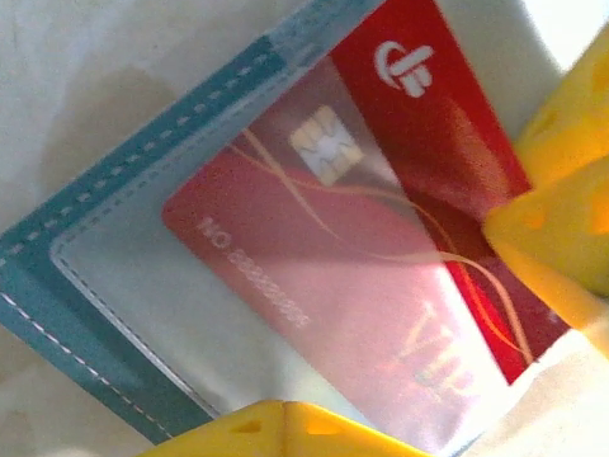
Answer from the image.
From the camera's viewpoint, the farther of the spot at pixel (202, 419) and the spot at pixel (555, 271) is the spot at pixel (202, 419).
The spot at pixel (336, 191) sits 0.089 meters from the camera.
The spot at pixel (202, 419) and the spot at pixel (503, 125) sit about 0.086 meters from each other.
